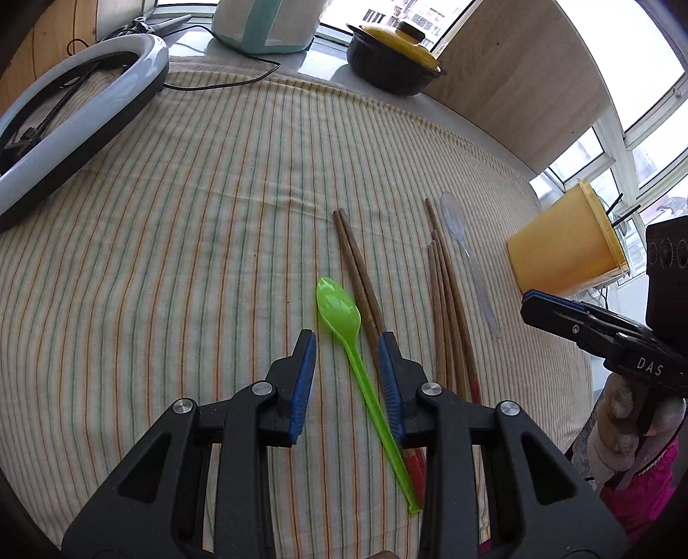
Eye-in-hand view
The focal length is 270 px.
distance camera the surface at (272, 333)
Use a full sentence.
From where the picture was taken, the surface at (272, 333) is about 13.6 cm away.
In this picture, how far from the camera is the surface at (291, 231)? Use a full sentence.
The camera is separated from the surface at (291, 231) by 16.7 cm.
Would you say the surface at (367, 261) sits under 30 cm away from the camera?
Yes.
